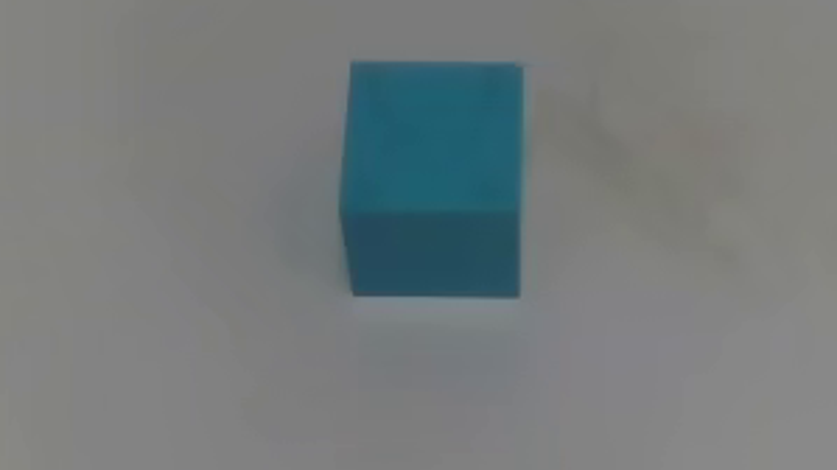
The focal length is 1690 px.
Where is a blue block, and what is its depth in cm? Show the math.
Pixel: (432, 169)
Endpoints: (432, 62), (432, 295)
Apparent span = 295 - 62 = 233 px
Real span: about 5.3 cm
Depth = focal length * real span / apparent span = 1690 * 5.3 / 233 = 38.4 cm
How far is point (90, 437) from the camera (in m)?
0.366
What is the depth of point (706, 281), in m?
0.395
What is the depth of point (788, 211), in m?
0.408
